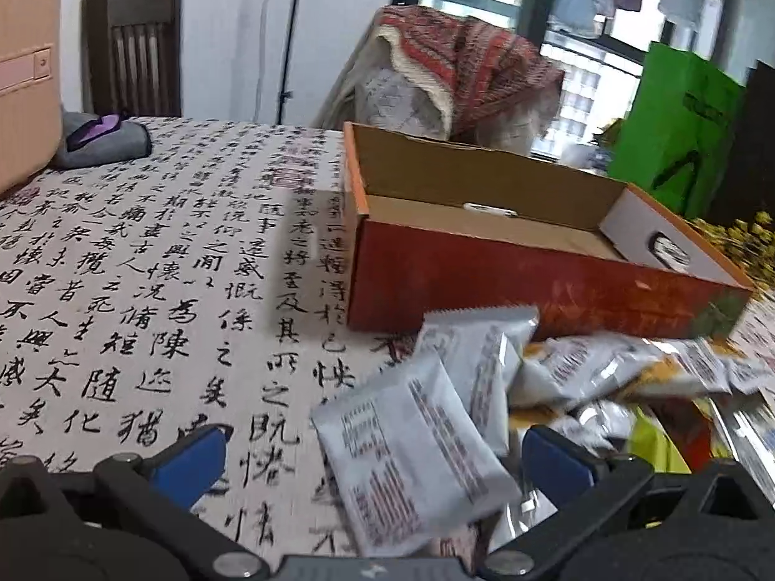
<question>How wide is the silver packet near x=410, y=460, for grasping purposes? Report lengths in inches. Tell me briefly.</question>
<answer>I'd estimate 2.4 inches.</answer>
<question>Camera-to-dark wooden chair near x=132, y=52 range? Report lengths in inches. Tell me briefly.</question>
<answer>Close to 29.5 inches.</answer>
<question>How far off is the silver packet near x=410, y=460 from the dark wooden chair near x=132, y=52? Report lengths in inches. Tell me briefly.</question>
<answer>roughly 38.3 inches</answer>
<question>Report the depth value at the silver packet near x=410, y=460. Report lengths in inches. Tell me briefly.</question>
<answer>Its depth is about 6.8 inches.</answer>
